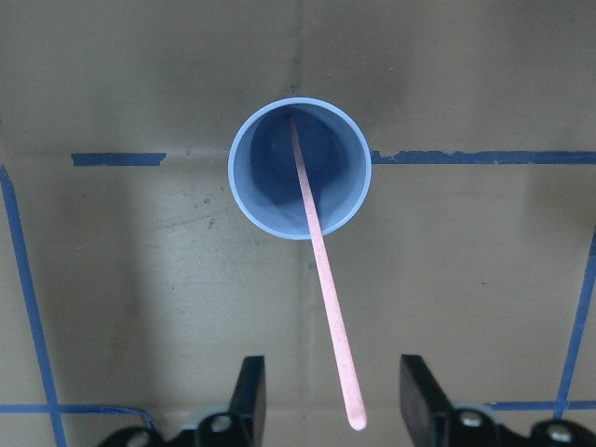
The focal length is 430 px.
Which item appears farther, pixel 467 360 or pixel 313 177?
pixel 467 360

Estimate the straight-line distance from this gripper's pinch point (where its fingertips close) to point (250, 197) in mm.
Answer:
130

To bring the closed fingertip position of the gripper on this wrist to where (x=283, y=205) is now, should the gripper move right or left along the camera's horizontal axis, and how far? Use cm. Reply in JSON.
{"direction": "left", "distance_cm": 2.4}

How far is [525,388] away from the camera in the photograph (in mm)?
408

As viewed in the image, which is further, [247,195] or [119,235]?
[119,235]

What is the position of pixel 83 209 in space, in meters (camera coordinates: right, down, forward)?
(-0.180, -0.009, 0.352)

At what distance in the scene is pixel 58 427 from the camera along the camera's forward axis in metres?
0.42

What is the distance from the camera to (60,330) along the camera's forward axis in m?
0.39

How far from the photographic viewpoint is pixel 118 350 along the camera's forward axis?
39.2 centimetres

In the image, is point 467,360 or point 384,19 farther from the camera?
point 467,360

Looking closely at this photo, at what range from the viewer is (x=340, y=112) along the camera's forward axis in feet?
0.75

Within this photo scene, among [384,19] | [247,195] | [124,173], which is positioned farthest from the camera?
[124,173]

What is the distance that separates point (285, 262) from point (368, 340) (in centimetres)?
10.7

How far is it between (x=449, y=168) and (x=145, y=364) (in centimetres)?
31.9

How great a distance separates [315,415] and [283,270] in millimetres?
156

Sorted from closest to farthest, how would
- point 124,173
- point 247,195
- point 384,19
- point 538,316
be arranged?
point 247,195
point 384,19
point 124,173
point 538,316

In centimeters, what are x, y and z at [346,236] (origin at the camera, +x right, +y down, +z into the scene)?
(3.6, 1.3, 36.0)

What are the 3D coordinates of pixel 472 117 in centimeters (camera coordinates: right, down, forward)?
(13.0, -7.9, 33.1)

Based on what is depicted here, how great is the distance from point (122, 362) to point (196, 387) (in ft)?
0.24

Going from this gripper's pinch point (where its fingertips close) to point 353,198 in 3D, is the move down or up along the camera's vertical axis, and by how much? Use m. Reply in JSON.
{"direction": "up", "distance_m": 0.073}

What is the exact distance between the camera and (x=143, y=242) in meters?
0.36

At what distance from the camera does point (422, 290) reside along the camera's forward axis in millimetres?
375

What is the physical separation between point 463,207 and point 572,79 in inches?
4.85

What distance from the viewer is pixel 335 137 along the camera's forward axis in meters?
0.31

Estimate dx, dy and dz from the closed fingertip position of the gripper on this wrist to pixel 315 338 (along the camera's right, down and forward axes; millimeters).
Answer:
(0, 47, 230)

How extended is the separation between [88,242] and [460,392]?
0.36 meters

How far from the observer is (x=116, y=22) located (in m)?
0.31
